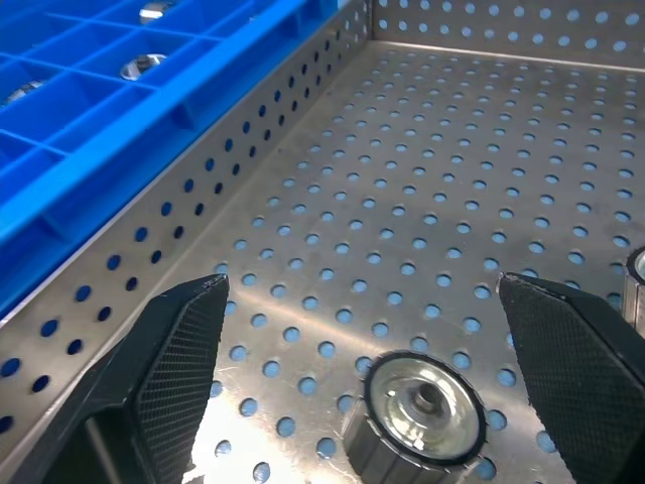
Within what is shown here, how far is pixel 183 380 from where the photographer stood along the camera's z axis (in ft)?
0.24

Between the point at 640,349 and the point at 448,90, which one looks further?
the point at 448,90

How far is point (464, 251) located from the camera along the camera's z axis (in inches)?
8.98

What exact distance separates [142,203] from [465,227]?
7.21 inches

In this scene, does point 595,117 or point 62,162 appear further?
point 595,117

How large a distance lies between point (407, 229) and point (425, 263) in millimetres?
28

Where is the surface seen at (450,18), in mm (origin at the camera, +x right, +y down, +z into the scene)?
(123, -201, 357)

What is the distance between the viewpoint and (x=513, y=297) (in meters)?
0.10

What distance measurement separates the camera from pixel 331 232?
9.81 inches

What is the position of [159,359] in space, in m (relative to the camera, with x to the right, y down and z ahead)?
(-0.025, 0.019, 0.064)

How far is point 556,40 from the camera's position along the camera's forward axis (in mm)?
334

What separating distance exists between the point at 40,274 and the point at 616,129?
36.4 cm

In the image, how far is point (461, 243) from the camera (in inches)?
9.14

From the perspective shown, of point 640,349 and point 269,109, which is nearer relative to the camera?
point 640,349

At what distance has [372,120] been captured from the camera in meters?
0.32

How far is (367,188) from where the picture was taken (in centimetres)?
27.2

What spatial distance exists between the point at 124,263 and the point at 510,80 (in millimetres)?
331

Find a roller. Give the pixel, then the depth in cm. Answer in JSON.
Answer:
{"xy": [417, 409], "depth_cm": 14.5}
